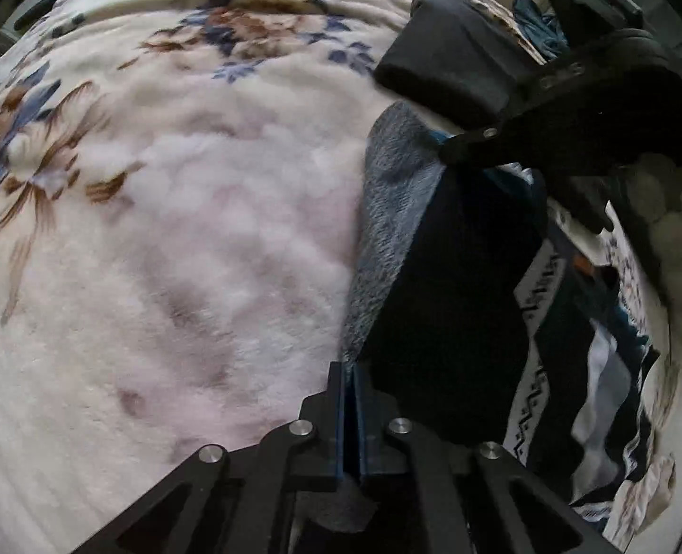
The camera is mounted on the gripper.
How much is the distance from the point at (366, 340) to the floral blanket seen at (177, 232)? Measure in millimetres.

91

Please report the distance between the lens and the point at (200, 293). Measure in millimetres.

107

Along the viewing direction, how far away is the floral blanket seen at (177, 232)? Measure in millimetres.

110

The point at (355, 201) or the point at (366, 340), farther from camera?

point at (355, 201)

